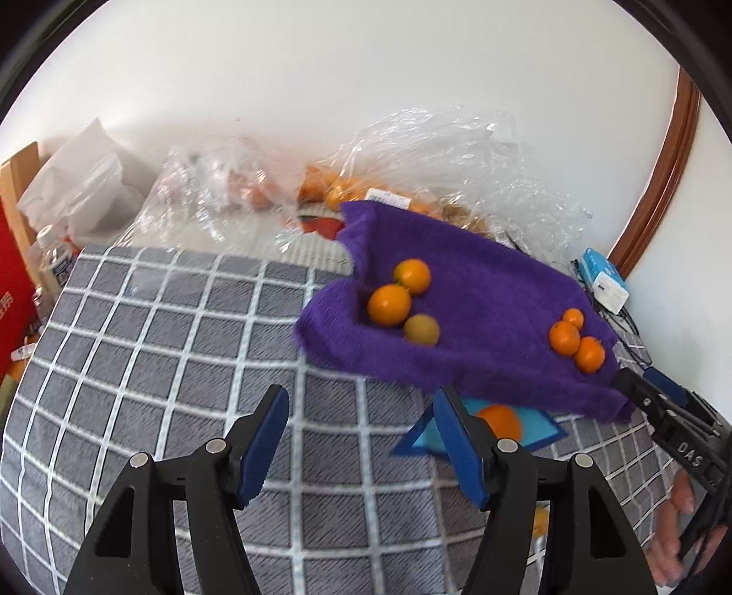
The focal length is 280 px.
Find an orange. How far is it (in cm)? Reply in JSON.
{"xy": [390, 304], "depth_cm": 20.6}
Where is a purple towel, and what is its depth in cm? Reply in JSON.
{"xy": [494, 300], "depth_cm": 28.7}
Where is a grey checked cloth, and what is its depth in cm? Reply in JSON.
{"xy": [153, 366], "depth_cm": 15.3}
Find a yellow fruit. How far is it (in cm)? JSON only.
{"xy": [420, 327], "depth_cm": 20.3}
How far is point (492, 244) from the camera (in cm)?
32.2
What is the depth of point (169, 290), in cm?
19.2
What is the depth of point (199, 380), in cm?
15.8
